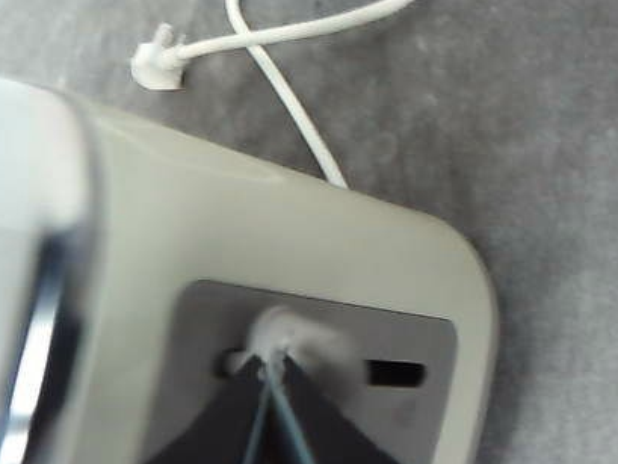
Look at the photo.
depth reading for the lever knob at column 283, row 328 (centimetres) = 16
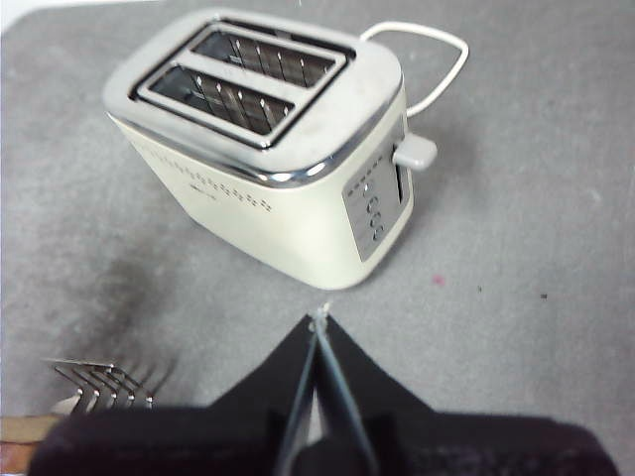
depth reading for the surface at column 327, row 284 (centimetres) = 41
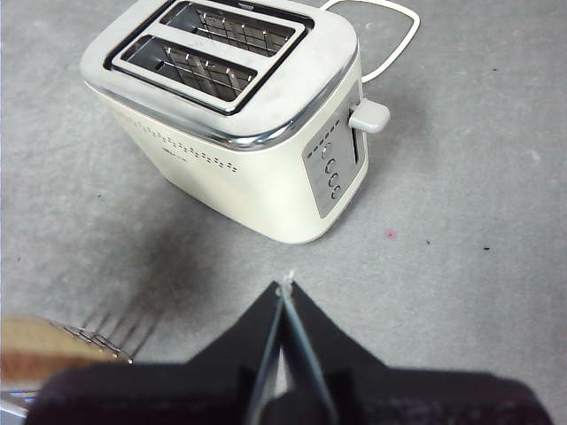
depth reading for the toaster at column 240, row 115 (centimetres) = 29
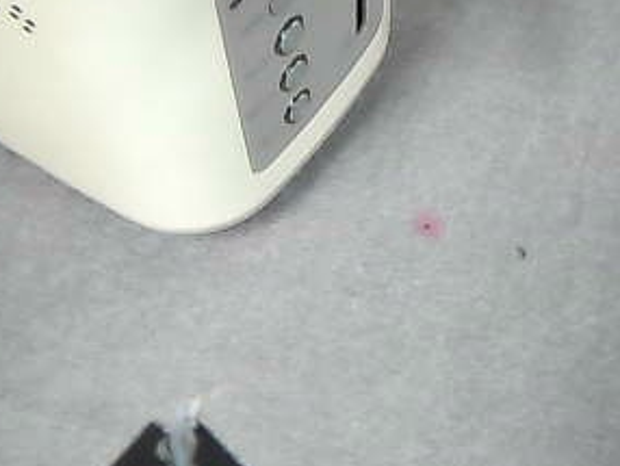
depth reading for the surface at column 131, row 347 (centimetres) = 39
